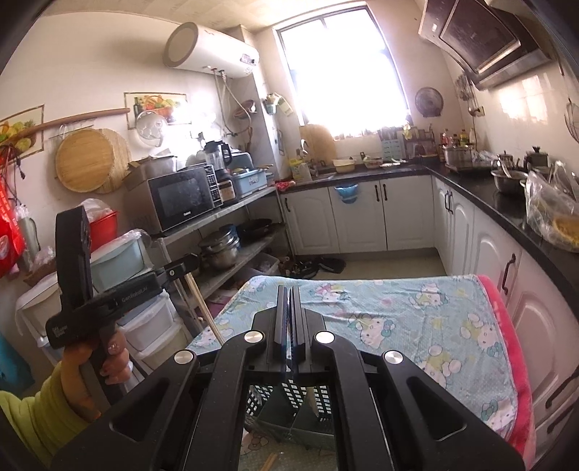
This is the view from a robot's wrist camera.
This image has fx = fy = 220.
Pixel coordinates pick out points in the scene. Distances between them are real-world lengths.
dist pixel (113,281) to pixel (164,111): 125 cm
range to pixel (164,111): 125 cm
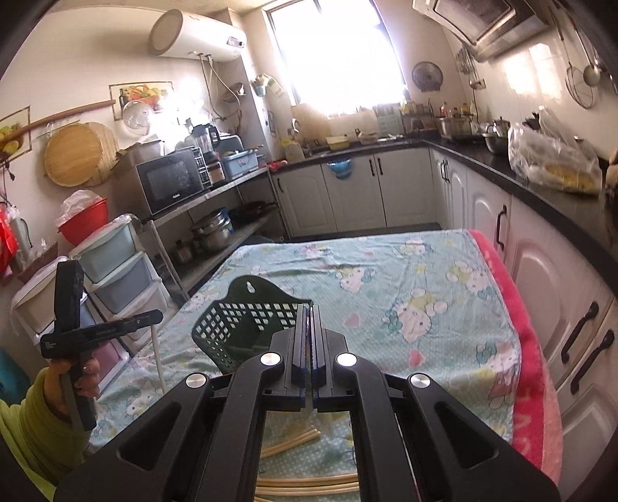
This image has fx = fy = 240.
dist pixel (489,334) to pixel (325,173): 166 cm
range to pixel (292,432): 24 cm
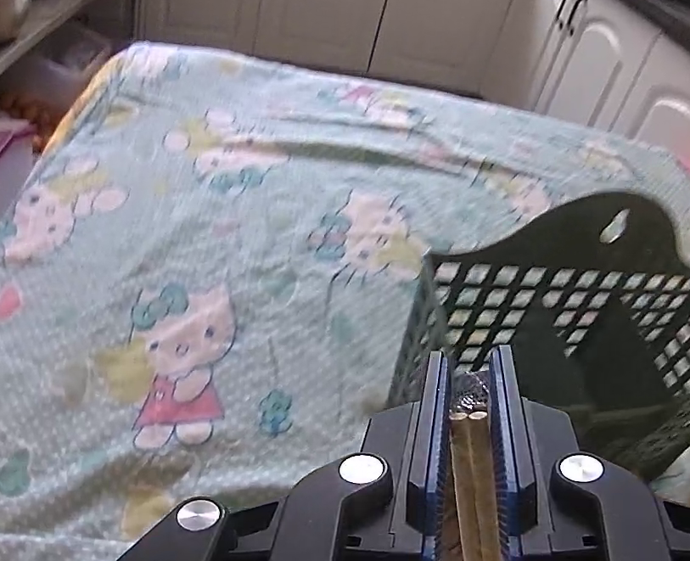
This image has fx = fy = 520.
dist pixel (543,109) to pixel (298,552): 145 cm
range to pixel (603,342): 25 cm
